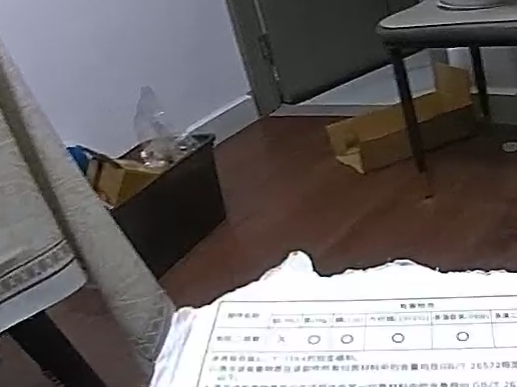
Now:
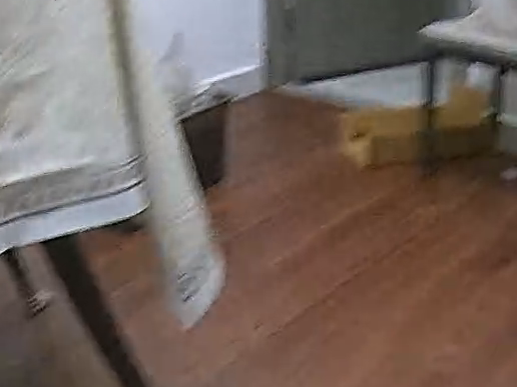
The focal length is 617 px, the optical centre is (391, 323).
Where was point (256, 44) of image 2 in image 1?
[244, 76]
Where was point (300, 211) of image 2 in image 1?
[302, 233]
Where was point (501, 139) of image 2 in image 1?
[493, 113]
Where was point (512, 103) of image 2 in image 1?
[494, 75]
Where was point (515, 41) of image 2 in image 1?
[471, 14]
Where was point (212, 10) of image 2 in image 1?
[186, 54]
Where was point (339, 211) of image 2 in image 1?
[341, 225]
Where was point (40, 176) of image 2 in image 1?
out of view
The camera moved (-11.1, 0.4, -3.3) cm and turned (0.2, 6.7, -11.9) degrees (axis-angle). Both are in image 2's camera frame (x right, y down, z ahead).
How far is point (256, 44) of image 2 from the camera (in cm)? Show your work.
Same point in image 1: (244, 76)
Lens distortion: too large to triangulate
Depth by eye ≈ 217.6 cm
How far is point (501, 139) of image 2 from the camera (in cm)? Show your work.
Same point in image 1: (493, 113)
Lens distortion: too large to triangulate
Depth by eye ≈ 178.7 cm
